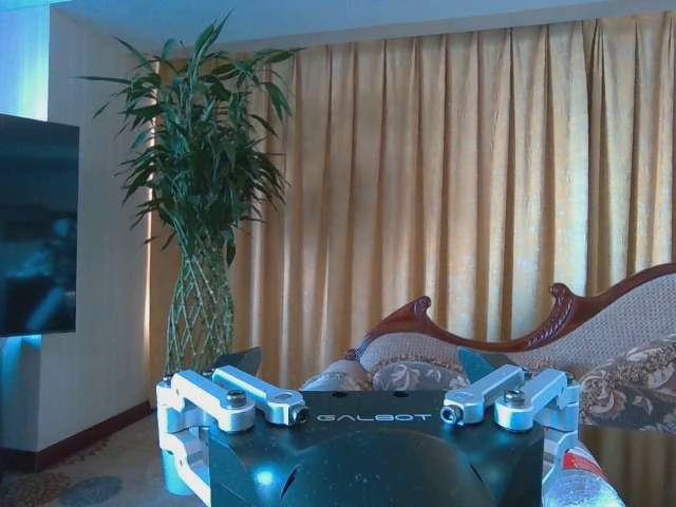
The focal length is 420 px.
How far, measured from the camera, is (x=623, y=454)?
6.983ft

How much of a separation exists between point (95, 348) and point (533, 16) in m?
2.982

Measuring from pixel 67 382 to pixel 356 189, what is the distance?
6.225ft

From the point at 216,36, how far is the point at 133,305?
1702mm

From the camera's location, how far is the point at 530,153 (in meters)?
2.246

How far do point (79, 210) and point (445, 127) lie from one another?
2.070 metres

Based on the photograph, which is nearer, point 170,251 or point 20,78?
point 20,78

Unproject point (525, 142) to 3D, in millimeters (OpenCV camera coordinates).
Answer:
(1014, -637, 2257)

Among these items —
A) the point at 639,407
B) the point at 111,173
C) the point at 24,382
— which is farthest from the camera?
the point at 111,173

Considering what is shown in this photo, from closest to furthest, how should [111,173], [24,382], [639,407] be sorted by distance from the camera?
[639,407] < [24,382] < [111,173]

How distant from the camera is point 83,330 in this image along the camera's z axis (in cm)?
227.3

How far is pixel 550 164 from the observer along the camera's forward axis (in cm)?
223.5

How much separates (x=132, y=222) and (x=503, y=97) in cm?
226.3

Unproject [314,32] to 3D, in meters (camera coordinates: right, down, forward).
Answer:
(-0.138, -1.247, 2.277)

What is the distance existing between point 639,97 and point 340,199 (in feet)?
5.497

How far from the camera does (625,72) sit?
216.8 centimetres

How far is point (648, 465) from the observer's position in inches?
82.87

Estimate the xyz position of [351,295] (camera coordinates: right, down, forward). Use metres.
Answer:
(0.071, 0.218, 2.505)

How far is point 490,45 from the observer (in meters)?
2.308

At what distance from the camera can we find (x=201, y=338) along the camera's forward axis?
1938mm

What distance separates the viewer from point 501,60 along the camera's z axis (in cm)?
229.6

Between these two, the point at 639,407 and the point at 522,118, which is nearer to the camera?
the point at 639,407
